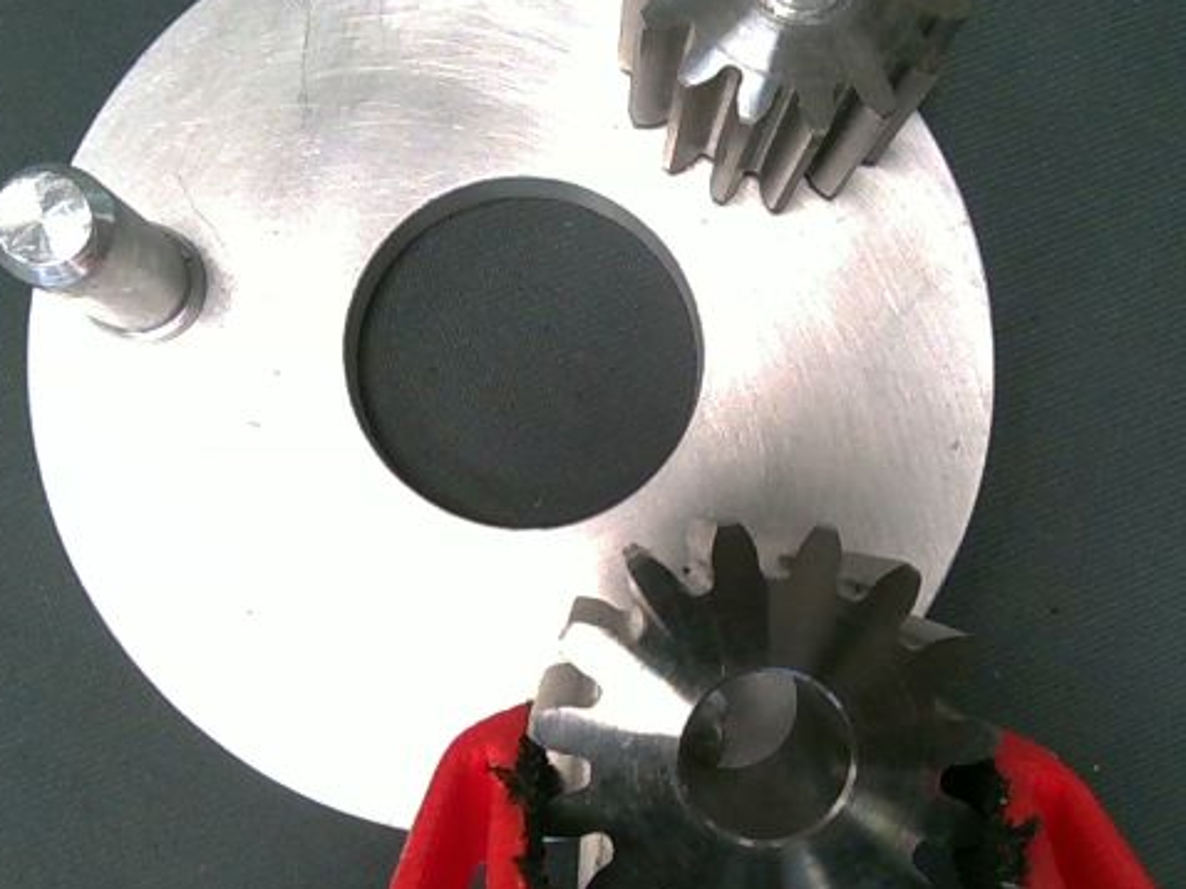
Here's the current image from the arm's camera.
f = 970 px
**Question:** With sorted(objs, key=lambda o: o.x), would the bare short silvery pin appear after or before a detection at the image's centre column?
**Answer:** Before.

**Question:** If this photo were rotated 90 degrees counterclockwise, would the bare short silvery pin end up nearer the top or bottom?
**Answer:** Bottom.

